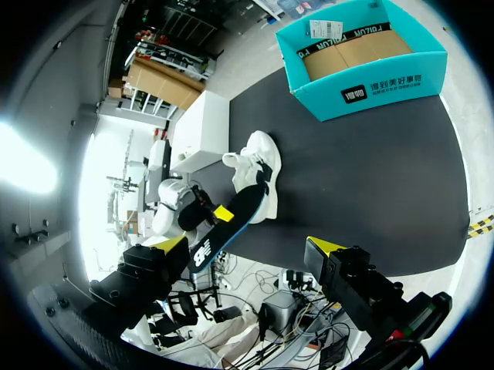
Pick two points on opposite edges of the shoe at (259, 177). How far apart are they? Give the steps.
Real span ≈ 14.6 cm
Endpoints: (235, 188), (280, 168)
Span in pixels = √((280 − 235)² + (188 − 168)²) = 49 px
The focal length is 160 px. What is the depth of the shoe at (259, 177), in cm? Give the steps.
Depth = focal length × real span / span in pixels = 160 × 14.6 / 49 = 47.7 cm
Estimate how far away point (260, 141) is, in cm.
48.9
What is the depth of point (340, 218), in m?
0.340
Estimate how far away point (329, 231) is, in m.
0.356
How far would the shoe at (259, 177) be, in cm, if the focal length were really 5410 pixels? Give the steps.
Depth = focal length × real span / span in pixels = 5410 × 14.6 / 49 = 1612.0 cm
